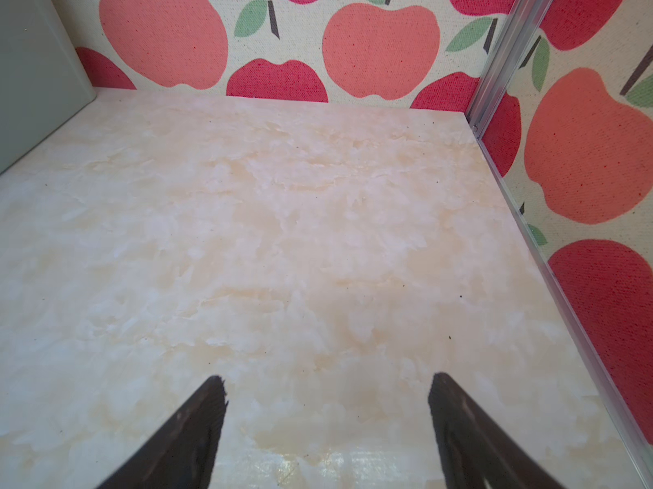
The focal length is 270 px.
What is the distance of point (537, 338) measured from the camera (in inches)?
10.04

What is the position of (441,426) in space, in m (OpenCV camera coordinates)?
(0.036, 0.054, 0.089)

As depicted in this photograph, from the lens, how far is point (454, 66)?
449 millimetres

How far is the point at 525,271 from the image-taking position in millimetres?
295

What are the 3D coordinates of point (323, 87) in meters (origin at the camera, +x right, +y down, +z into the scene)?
(-0.006, -0.263, 0.474)

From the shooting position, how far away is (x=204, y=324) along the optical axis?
24.5 cm

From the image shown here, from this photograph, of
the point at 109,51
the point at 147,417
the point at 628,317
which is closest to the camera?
the point at 147,417

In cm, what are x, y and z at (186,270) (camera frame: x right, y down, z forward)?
(-13.9, 2.3, 27.3)

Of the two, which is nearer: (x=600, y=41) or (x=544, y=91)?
(x=600, y=41)

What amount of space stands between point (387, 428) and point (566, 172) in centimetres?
35.0

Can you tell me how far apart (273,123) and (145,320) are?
1.015 feet

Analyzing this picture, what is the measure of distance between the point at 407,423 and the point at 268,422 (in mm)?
104

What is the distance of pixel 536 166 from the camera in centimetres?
37.9

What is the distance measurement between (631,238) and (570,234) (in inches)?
2.55

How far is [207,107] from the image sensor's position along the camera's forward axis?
1.435 ft

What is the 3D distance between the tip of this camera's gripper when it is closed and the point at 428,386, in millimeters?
166

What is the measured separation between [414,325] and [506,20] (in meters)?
0.45

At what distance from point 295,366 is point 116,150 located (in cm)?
36.3

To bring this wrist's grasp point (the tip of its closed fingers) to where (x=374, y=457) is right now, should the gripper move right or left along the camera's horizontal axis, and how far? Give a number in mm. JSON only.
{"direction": "right", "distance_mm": 35}

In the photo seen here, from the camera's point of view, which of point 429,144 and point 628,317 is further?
point 429,144

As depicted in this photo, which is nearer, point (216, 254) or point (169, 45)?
point (216, 254)

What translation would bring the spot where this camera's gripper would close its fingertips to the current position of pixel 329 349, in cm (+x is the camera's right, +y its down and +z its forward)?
(0.3, 3.7, 14.2)

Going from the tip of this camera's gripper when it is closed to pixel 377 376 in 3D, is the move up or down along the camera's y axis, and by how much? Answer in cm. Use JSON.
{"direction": "down", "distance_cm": 5.5}

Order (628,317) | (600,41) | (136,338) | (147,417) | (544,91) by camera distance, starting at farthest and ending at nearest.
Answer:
(544,91), (600,41), (628,317), (136,338), (147,417)

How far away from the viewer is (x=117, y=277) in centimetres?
26.5

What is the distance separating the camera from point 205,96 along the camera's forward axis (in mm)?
454

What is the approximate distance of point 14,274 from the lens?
0.26 metres
